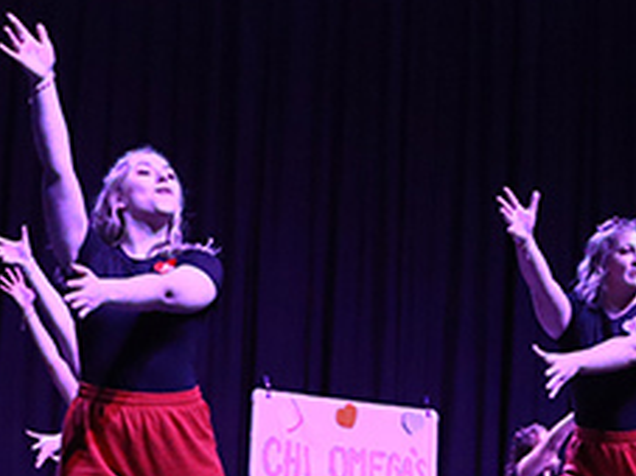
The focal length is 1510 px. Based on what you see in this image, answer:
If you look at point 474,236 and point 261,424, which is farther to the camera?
point 474,236

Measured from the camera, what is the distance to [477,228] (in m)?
11.4

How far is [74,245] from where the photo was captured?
3913mm

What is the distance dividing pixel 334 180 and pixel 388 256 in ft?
2.19

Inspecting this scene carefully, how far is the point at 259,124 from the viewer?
10.4m

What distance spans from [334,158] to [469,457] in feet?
7.79

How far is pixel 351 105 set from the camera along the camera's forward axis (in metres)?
10.9

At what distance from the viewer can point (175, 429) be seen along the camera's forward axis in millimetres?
3708

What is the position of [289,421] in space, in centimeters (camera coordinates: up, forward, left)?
(-108, 895, 16)

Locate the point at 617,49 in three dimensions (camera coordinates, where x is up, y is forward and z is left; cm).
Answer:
(159, 1243, -250)

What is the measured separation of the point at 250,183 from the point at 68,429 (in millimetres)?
6626

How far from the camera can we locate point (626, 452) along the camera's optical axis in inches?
181

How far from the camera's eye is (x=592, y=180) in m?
12.1

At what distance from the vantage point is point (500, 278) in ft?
37.5

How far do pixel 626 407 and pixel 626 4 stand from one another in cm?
846

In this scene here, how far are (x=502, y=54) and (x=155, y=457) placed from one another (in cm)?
852

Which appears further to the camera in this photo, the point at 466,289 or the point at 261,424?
the point at 466,289

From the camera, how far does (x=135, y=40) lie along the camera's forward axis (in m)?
10.0

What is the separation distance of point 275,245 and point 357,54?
1.61 meters

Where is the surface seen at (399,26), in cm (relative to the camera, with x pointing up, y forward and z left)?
(156, 1120, -61)
